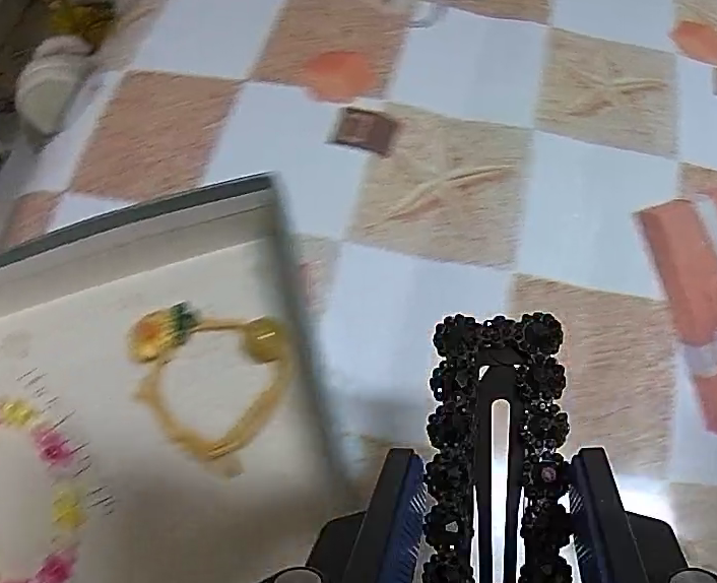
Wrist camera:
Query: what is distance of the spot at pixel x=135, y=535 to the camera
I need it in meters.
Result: Close to 0.188m.
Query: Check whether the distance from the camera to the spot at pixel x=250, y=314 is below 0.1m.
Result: No
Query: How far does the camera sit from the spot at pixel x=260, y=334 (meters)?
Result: That's 0.209m.
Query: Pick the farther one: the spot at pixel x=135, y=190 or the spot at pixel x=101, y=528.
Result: The spot at pixel x=135, y=190, by depth.
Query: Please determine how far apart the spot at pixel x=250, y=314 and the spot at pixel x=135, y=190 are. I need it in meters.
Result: About 0.079m apart.
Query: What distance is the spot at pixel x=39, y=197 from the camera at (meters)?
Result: About 0.249m.
